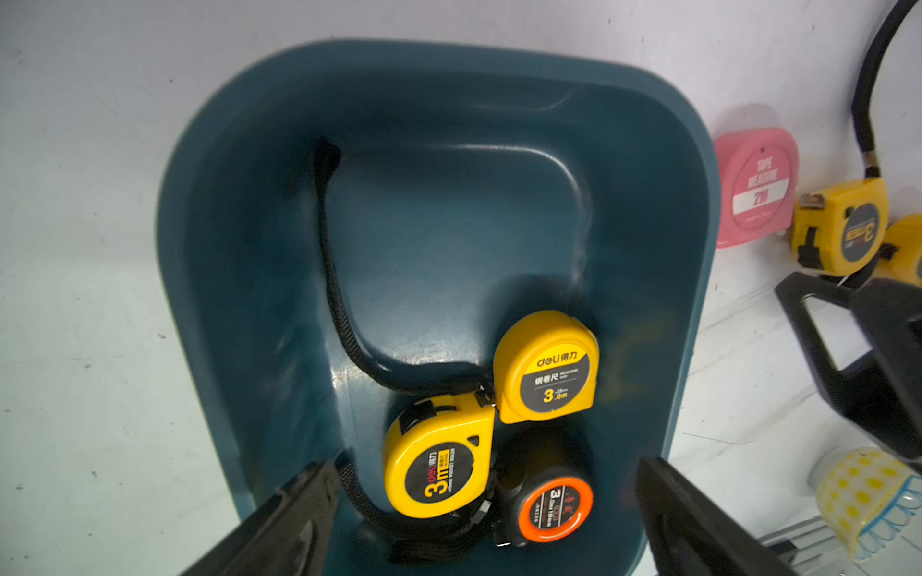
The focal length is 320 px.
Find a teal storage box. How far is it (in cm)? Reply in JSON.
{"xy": [526, 183], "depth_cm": 15.2}
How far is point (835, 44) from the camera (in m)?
0.183
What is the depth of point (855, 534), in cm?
31.9
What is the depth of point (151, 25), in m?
0.102
